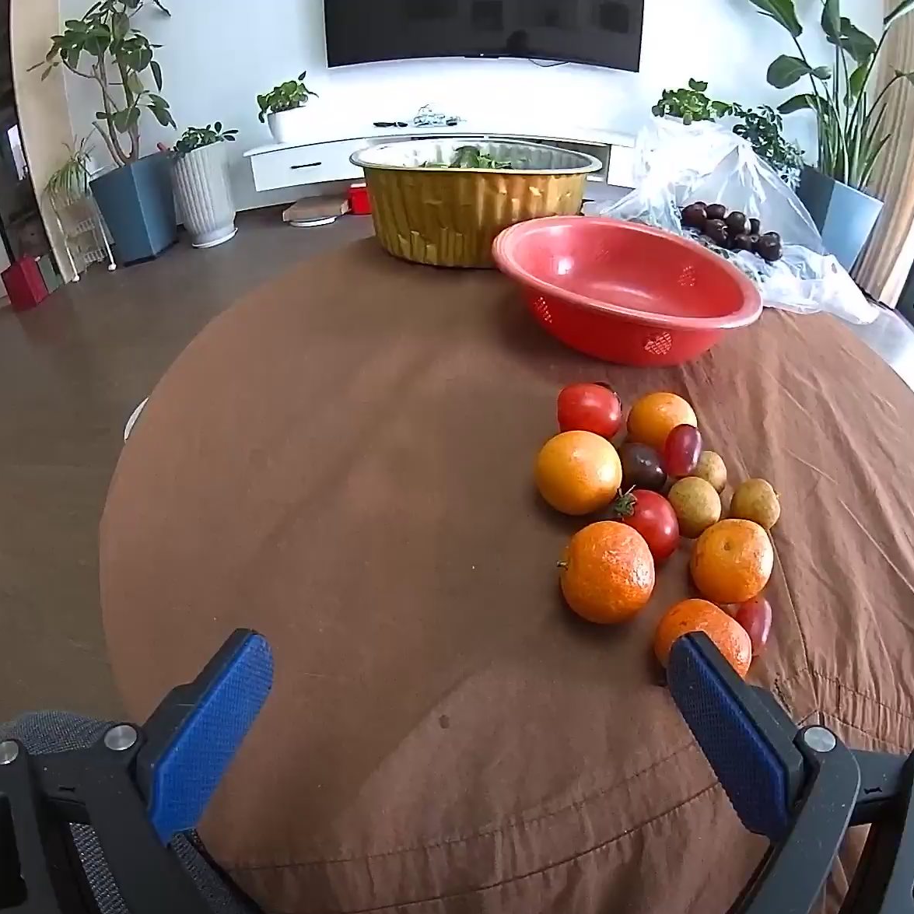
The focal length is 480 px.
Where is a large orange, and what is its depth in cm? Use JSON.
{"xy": [607, 559], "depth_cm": 16.8}
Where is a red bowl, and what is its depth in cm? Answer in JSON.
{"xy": [624, 292], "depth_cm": 37.0}
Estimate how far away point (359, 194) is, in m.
1.797
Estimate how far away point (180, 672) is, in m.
0.166
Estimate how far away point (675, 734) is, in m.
0.155
